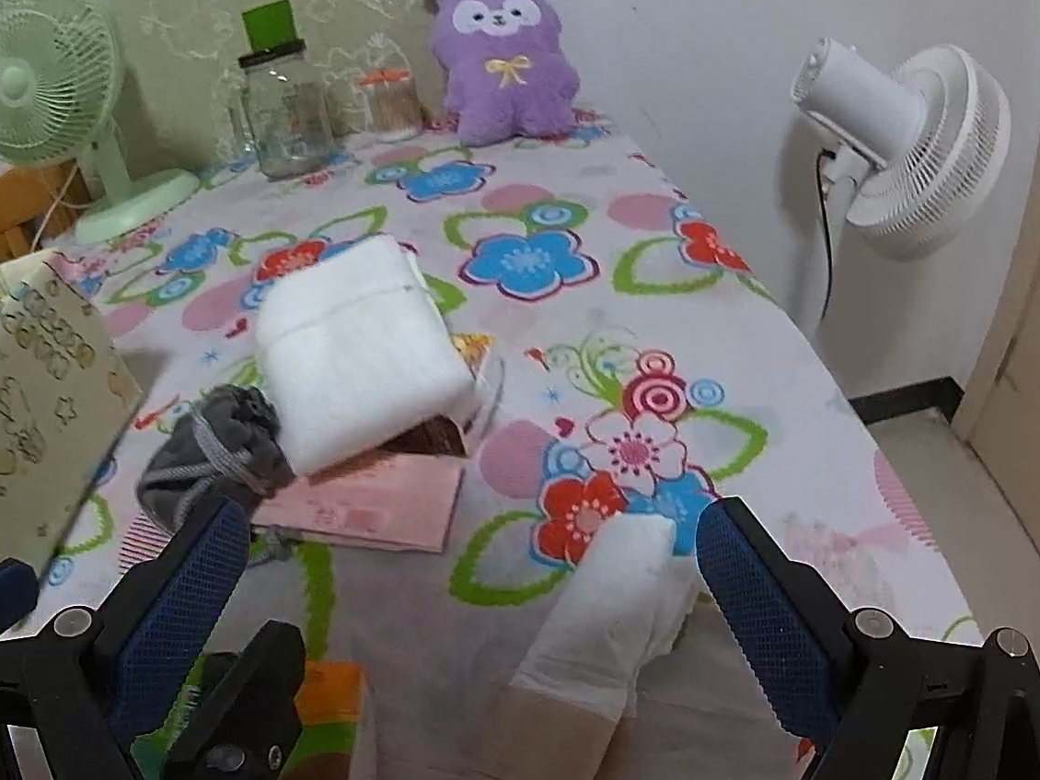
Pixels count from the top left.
Q: Which side of the white fan, left or right in the camera view, faces away from the plush toy?
Options: right | left
A: right
Q: Suppose a robot must pull the white fan, not push it, so it ends up further off-centre in the image. Which side of the white fan should the gripper hold, left or right?
Options: left | right
A: right
Q: For someone facing the lens head-on, which arm, right or left, would have to reach across their body to touch the white cloth seen at (355, 355)?
Options: right | left
A: left
Q: With x increasing rightward, is the step dx from the image centre to the white cloth seen at (355, 355) positive?
Options: yes | no
A: no
